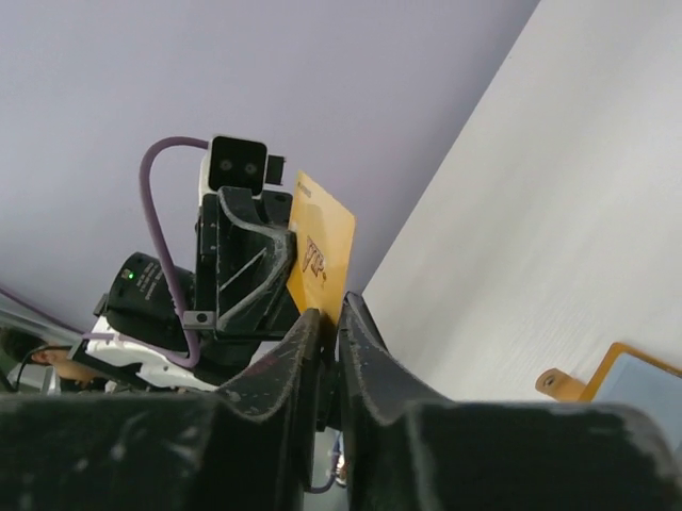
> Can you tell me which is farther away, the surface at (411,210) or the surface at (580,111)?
The surface at (411,210)
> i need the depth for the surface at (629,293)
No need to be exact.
31 cm
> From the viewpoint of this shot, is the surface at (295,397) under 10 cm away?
Yes
